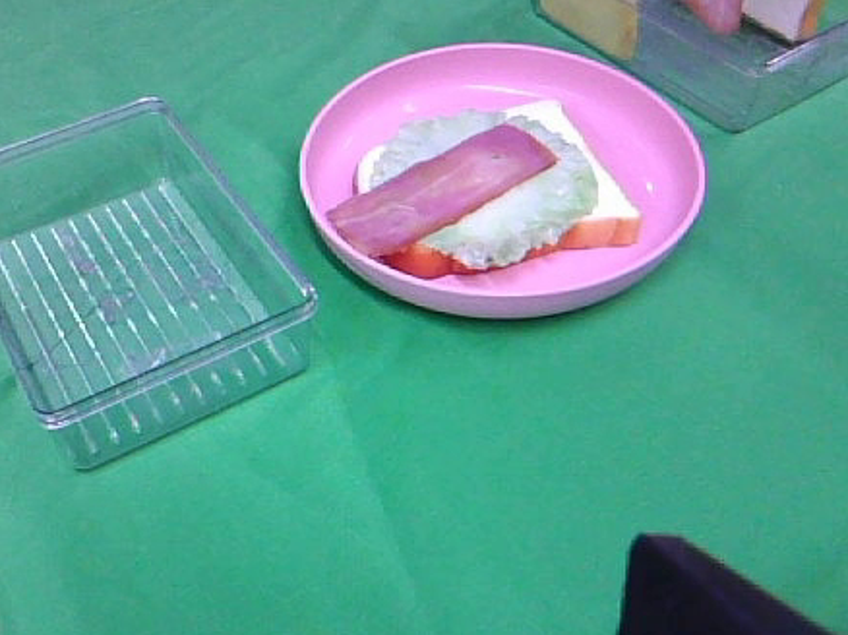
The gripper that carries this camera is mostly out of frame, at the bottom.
Should the TCP slide left or right to align with the bacon strip @ column 424, row 200?
=> Right
how far till the fingertips are even with the bacon strip @ column 424, row 200
=> Approximately 38.7 centimetres
